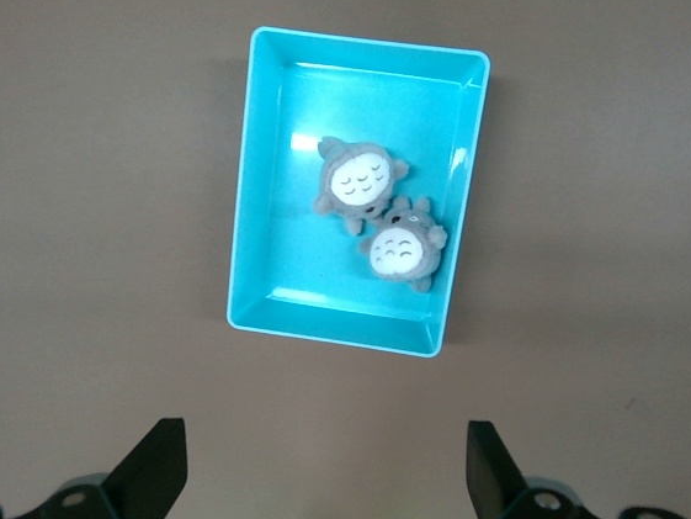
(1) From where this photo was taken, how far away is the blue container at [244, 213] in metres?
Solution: I'd estimate 0.544 m.
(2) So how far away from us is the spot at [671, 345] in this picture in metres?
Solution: I'd say 0.597 m.
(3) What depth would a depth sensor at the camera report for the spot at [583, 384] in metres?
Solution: The spot at [583, 384] sits about 0.616 m away.
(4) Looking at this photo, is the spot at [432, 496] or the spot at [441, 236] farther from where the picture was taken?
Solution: The spot at [432, 496] sits farther back.
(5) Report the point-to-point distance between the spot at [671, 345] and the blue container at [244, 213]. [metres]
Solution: Looks like 0.560 m.
